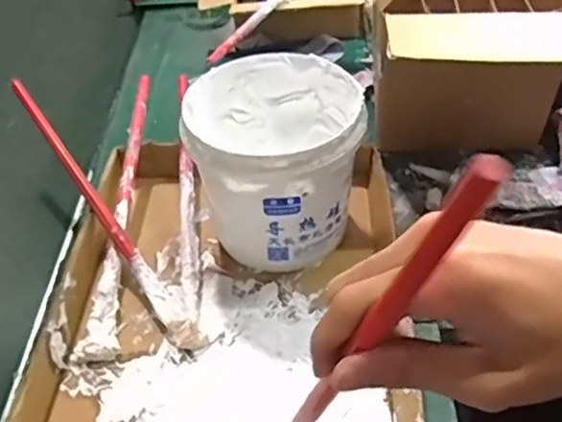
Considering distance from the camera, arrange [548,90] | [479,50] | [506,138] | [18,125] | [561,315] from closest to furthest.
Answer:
[561,315] < [479,50] < [548,90] < [506,138] < [18,125]

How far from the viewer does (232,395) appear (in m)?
0.380

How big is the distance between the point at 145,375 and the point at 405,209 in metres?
0.240

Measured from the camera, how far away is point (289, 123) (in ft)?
1.561

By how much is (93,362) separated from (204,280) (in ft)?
0.318

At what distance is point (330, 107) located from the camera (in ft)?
1.499

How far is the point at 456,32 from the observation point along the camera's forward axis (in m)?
0.427

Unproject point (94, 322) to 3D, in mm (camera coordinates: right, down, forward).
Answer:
(-128, 76, 411)

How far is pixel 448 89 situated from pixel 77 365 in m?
0.346

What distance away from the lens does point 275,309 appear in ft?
1.404

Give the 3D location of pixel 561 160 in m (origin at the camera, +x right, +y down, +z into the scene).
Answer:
(0.232, -0.042, 0.496)

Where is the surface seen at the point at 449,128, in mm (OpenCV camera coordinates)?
(145, -71, 517)

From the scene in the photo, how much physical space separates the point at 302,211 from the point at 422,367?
0.200m

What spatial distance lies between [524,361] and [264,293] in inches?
9.92

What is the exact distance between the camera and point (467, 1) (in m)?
0.445

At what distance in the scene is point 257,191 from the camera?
1.270ft

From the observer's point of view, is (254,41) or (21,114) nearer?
(254,41)

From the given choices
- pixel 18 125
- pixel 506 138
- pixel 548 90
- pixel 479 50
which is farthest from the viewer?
pixel 18 125

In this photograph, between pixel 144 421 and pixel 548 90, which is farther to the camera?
pixel 548 90

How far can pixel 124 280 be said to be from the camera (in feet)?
1.471

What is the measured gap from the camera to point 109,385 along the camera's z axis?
15.45 inches

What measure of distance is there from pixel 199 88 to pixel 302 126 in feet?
0.295

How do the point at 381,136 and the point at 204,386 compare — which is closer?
the point at 204,386
